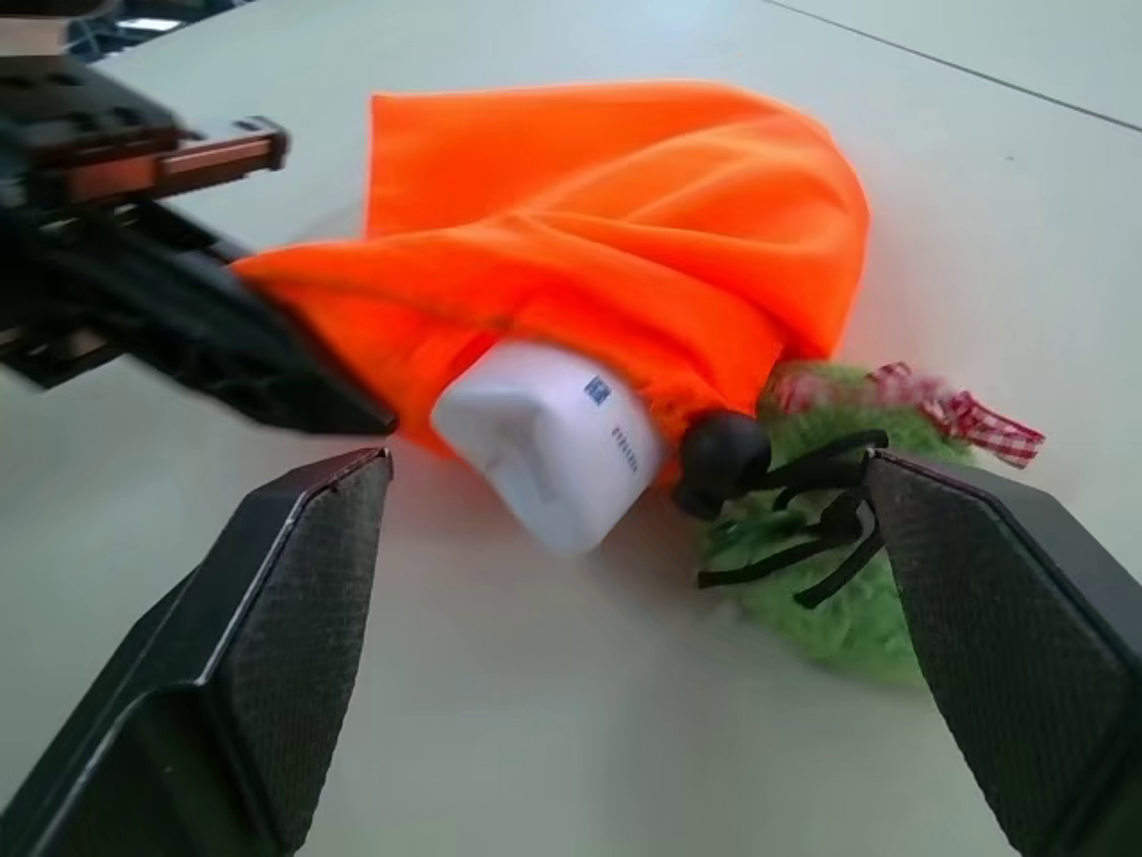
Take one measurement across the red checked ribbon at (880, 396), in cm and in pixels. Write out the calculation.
True size ≈ 5.3 cm
Opposite edges: (790, 375), (1045, 435)
Size in the image = √((1045 - 790)² + (435 - 375)²) = 262 px
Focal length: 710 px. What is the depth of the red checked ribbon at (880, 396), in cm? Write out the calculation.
Distance from the camera = focal length · true size / size in the image = 710 · 5.3 / 262 = 14.4 cm
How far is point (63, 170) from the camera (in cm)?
13.3
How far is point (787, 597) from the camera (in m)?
0.139
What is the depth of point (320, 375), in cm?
13.9
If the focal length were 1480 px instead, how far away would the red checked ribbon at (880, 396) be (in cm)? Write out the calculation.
Distance from the camera = focal length · true size / size in the image = 1480 · 5.3 / 262 = 29.9 cm
